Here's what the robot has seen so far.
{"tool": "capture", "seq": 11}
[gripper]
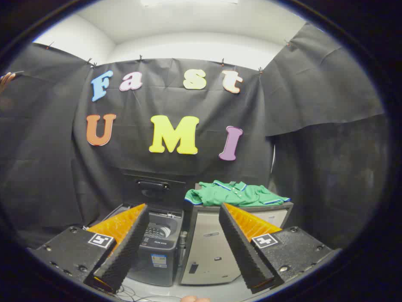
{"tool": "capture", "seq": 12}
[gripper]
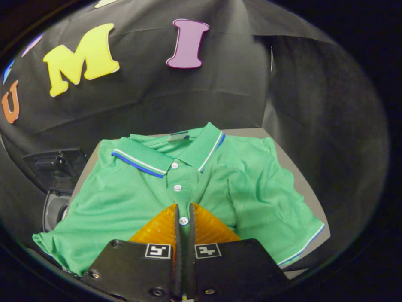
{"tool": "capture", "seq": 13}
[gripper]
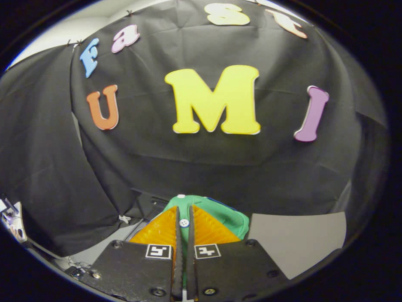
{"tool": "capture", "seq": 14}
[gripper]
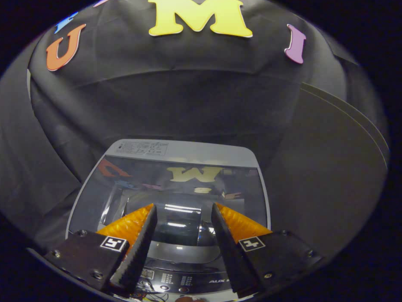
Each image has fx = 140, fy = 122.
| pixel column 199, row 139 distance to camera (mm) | 562 |
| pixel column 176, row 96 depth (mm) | 428 |
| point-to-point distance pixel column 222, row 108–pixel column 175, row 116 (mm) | 173 |
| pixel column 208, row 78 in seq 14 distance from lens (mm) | 385 |
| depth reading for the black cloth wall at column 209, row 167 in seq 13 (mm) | 671 |
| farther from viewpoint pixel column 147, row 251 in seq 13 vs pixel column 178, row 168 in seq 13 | pixel column 178, row 168 in seq 13 |
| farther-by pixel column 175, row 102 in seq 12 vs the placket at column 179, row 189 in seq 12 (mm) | 393 |
